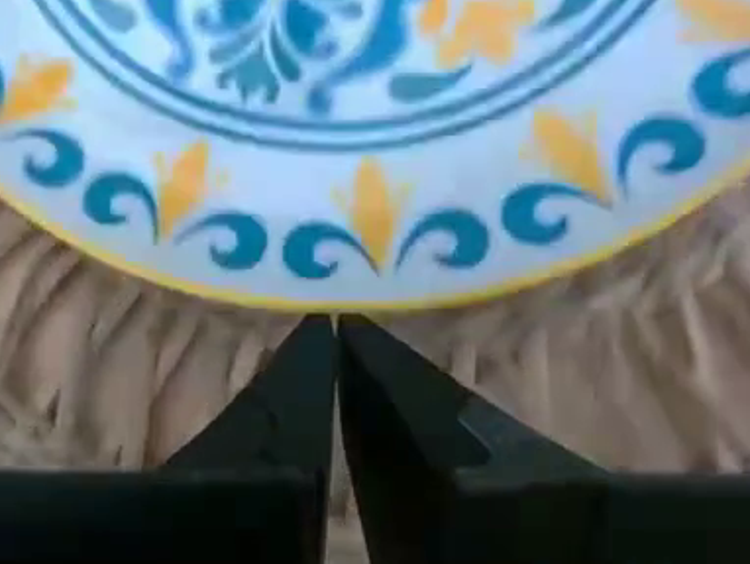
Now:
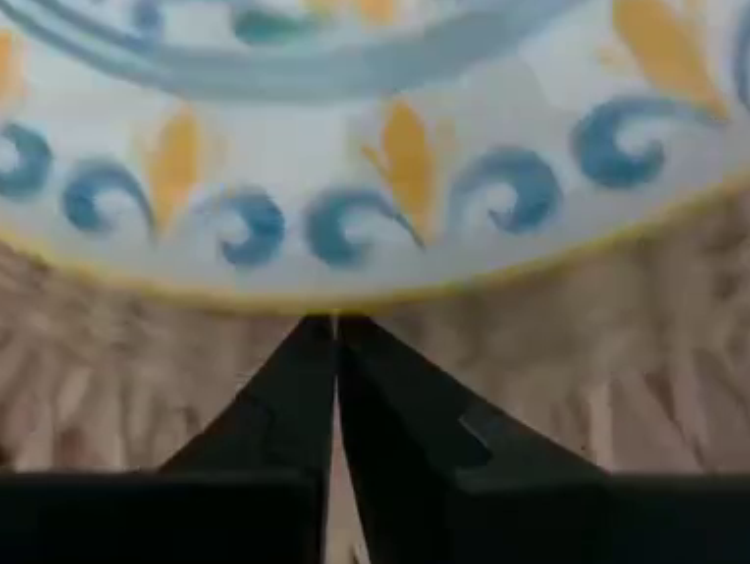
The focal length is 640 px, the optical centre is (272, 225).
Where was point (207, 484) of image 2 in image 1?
on the gripper
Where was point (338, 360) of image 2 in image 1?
on the gripper
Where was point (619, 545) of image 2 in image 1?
on the gripper
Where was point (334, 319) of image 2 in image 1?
on the gripper
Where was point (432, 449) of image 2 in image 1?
on the gripper
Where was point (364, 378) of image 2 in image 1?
on the gripper
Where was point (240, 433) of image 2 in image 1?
on the gripper
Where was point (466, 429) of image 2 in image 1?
on the gripper
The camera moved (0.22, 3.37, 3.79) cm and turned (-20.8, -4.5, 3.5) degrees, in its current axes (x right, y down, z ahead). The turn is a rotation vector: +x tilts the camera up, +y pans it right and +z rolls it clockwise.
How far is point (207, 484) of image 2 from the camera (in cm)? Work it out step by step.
Match in image 1: it moves with the camera, so can't triangulate
Estimated depth ≈ 3.4 cm
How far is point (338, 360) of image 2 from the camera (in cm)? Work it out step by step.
Match in image 1: it moves with the camera, so can't triangulate
Estimated depth ≈ 8.9 cm
